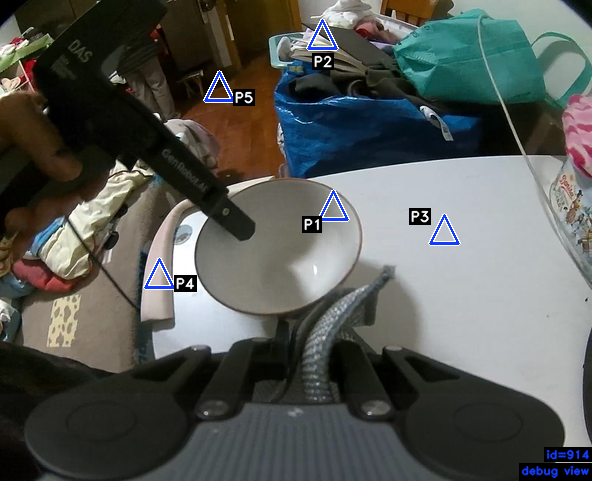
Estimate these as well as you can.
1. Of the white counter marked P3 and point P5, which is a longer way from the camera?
point P5
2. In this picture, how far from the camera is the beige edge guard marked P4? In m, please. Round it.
0.25 m
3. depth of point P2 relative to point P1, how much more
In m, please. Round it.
0.17 m
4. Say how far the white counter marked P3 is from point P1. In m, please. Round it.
0.14 m
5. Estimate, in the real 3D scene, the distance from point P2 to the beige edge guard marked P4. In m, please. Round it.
0.44 m
